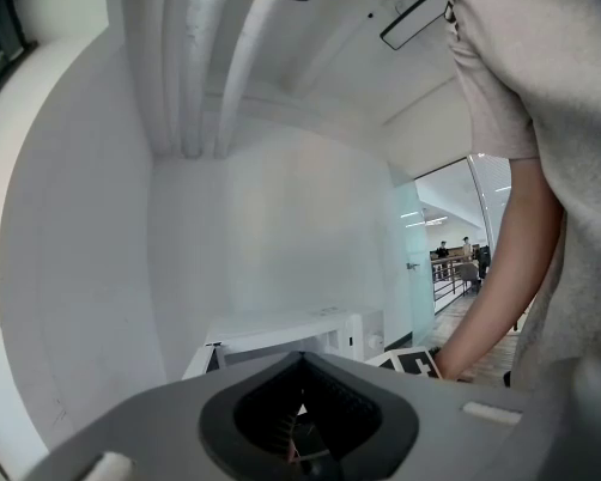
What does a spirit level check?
Whether a surface is level or plumb
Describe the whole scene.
The view looks out over a dark gripper into a white room with pipes running overhead. A white appliance that looks like a microwave sits ahead, and a person in a light short-sleeved top stands close by on the right. Through a glass door, a bright area with a railing and a couple of people can be seen.
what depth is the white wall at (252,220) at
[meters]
Roughly 1.21 m
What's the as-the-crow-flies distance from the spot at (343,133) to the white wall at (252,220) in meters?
Roughly 1.41 m
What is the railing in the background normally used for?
It is normally used to keep people from falling and to give them something to hold.
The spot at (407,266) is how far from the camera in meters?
Roughly 1.90 m
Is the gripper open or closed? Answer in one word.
Closed
